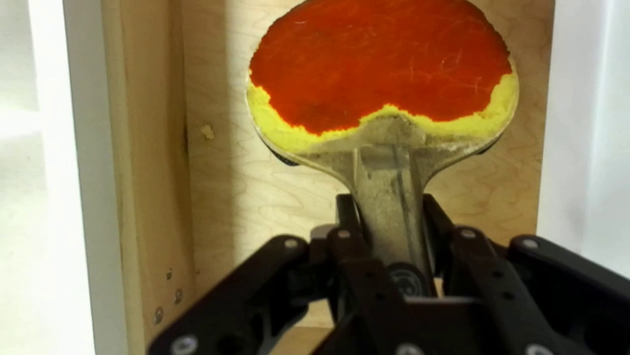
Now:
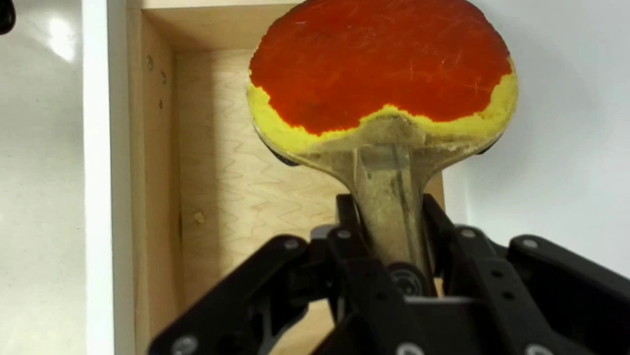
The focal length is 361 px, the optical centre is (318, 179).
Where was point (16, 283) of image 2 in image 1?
[12, 190]
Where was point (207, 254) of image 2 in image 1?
[217, 176]
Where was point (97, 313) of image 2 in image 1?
[62, 242]
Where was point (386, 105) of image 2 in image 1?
moved
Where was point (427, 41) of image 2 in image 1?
moved
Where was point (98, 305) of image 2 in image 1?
[63, 234]
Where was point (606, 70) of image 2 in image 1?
out of view
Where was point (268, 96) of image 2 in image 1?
moved
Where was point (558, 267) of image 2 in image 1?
on the gripper
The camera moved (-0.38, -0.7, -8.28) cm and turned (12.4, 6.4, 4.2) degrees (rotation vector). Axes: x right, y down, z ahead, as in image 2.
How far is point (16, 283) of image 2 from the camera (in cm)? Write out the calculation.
Match in image 1: (12, 190)
Lens distortion: small
Corrected for the turn = (12, 190) rotated by (-12.4, -6.4, -4.2) degrees = (-75, 304)
Parallax in x = -75 - 16 = -91 px
Pixels from centre = -75 - 318 = -393 px
Depth = (focal length × move right - pixels from centre × move ahead) / parallax = (361 × (-0.38) - (-393) × (-8.28)) / (-91) = (-137.18 - 3254.04) / (-91) = -3391.22 / (-91) = 37.3 cm
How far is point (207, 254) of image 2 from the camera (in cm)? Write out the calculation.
Match in image 1: (217, 176)
Lens distortion: small
Corrected for the turn = (217, 176) rotated by (-12.4, -6.4, -4.2) degrees = (172, 266)
Parallax in x = 172 - 207 = -35 px
Pixels from centre = 172 - 318 = -146 px
Depth = (focal length × move right - pixels from centre × move ahead) / parallax = (361 × (-0.38) - (-146) × (-8.28)) / (-35) = (-137.18 - 1208.88) / (-35) = -1346.06 / (-35) = 38.5 cm
